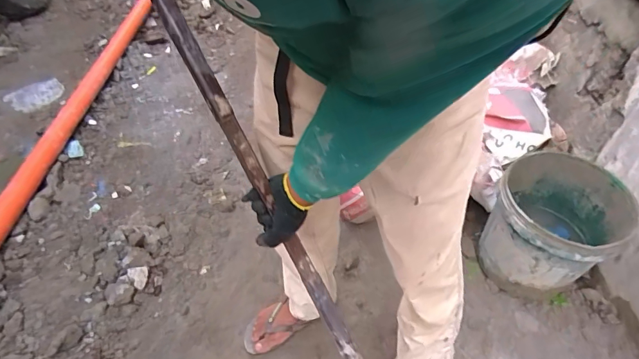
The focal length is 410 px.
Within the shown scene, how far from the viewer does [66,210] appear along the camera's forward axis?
140.0 centimetres

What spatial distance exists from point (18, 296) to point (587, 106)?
6.430ft

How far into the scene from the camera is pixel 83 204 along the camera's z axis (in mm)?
1430

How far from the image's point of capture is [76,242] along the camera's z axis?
1.319m

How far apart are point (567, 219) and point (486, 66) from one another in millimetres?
1179

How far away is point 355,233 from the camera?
1274 mm

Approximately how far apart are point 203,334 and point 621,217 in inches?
45.11

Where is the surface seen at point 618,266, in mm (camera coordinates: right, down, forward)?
(810, 236, 1150)

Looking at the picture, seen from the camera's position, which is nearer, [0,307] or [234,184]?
[0,307]

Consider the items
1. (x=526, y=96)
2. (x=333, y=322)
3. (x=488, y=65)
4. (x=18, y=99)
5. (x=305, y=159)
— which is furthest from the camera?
(x=18, y=99)

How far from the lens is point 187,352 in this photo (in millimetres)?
1100

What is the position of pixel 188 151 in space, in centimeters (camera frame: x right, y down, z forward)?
(-54.6, -11.6, 166.0)

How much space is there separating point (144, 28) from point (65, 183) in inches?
54.59

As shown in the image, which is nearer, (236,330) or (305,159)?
(305,159)

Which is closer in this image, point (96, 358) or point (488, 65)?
point (488, 65)

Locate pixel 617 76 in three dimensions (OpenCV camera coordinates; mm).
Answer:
(961, -337, 1351)

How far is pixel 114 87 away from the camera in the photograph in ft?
6.547

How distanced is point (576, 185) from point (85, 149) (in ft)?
5.713

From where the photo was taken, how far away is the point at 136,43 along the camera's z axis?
89.98 inches

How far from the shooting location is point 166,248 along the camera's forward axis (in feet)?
4.302

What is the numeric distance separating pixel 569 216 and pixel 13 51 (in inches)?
112.51

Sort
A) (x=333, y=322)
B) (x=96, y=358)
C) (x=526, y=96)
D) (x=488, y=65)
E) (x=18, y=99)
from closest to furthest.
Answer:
(x=488, y=65) < (x=333, y=322) < (x=96, y=358) < (x=526, y=96) < (x=18, y=99)

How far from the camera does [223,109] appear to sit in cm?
64.0
